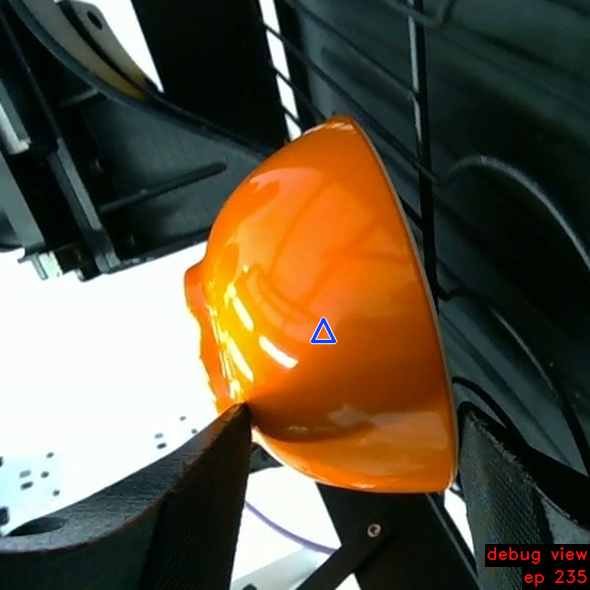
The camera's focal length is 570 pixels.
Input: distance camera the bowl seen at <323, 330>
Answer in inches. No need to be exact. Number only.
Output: 5
